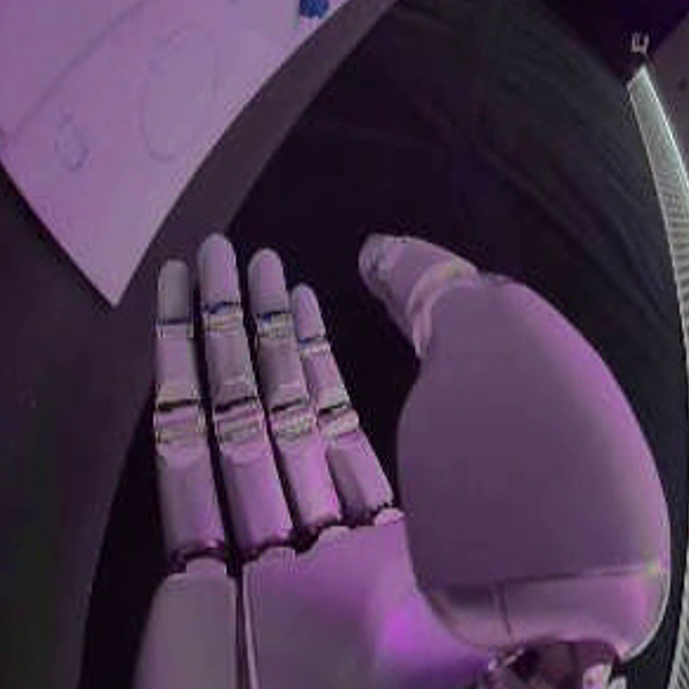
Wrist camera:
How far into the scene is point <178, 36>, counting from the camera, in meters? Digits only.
0.121
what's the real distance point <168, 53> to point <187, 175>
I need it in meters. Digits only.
0.073
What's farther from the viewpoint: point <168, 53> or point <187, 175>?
point <187, 175>
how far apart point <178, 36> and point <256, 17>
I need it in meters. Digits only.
0.073
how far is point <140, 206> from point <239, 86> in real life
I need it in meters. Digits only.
0.101
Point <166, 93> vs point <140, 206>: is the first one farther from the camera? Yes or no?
no
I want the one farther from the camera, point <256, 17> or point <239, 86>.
point <239, 86>
